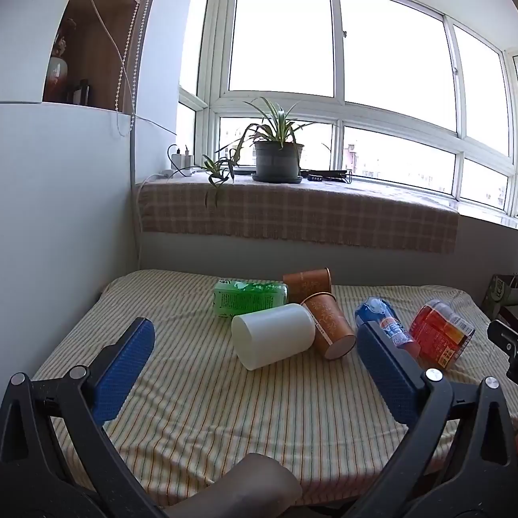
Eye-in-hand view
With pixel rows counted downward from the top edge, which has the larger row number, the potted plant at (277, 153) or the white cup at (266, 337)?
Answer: the white cup
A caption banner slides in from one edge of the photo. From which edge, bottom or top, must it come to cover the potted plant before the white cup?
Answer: top
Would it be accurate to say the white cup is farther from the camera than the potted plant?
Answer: no
